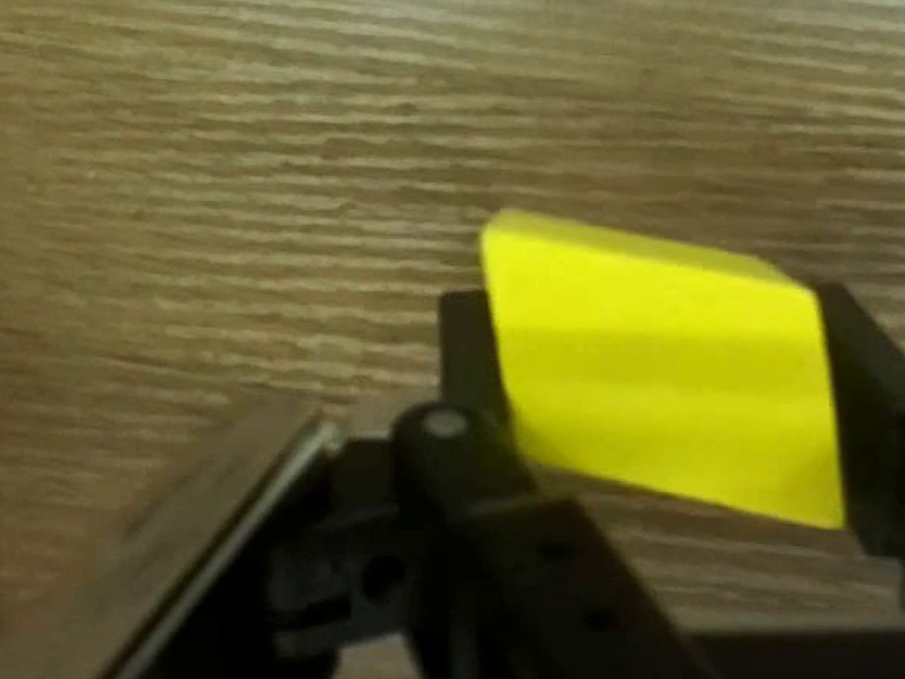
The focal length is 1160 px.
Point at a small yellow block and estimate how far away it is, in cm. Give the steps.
Position in the image: (670, 367)
Endpoints: (494, 334), (833, 401)
Size in pixels = sqrt((833 - 494)^2 + (401 - 334)^2) = 346 px
True size: about 4.3 cm
Depth = focal length * true size / size in pixels = 1160 * 4.3 / 346 = 14.4 cm
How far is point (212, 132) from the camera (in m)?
0.195
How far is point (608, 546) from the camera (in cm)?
9.7
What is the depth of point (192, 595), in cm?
9.7
